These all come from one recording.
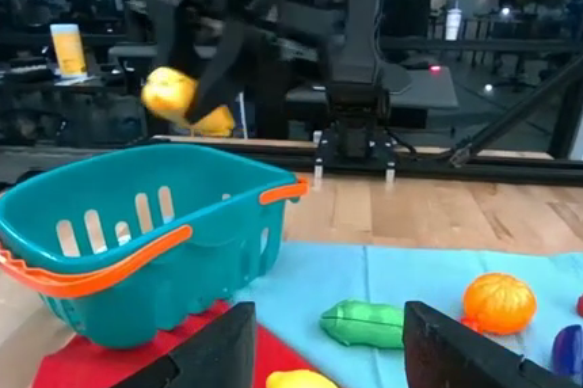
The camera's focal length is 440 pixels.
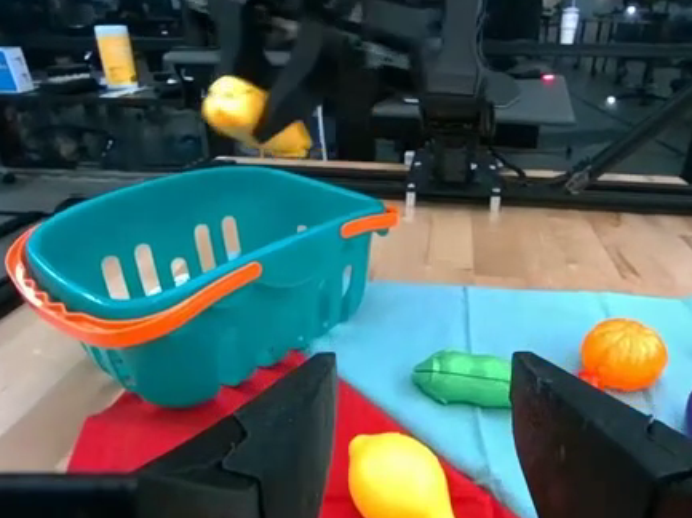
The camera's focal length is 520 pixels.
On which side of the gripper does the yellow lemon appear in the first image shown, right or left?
left
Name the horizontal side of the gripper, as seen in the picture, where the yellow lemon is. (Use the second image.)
left
